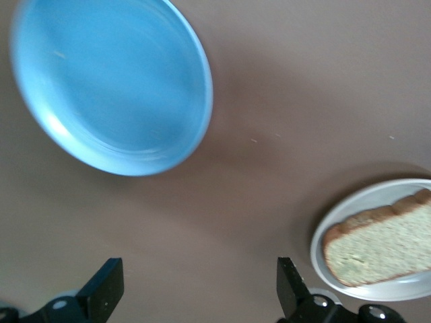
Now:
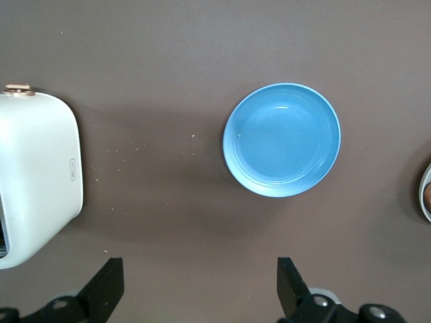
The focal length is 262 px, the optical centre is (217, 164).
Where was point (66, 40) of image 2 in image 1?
out of view
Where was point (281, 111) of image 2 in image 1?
[129, 34]
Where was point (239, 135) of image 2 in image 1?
[60, 55]
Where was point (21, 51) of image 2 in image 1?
out of view
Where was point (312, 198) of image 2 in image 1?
[168, 187]
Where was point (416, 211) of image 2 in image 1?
[308, 251]
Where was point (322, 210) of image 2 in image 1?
[180, 208]
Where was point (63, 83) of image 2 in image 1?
out of view
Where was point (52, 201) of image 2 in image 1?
out of view
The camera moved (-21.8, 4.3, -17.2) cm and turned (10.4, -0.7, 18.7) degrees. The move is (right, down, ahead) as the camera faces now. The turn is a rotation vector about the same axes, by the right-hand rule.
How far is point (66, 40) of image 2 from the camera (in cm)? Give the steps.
In image 1: out of view, so can't triangulate
Depth ≈ 40.5 cm
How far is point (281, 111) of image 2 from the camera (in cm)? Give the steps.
In image 1: (129, 34)
Lens distortion: small
With the camera's turn undone = (129, 34) rotated by (-10.4, 0.7, -18.7) degrees = (110, 120)
Disparity in x = 110 - 281 = -171 px
Pixels from centre = 110 - 217 = -107 px
Depth = (focal length × move right - pixels from centre × move ahead) / disparity = (262 × (-21.8) - (-107) × (-17.2)) / (-171) = (-5711.6 - 1840.4) / (-171) = -7552 / (-171) = 44.2 cm
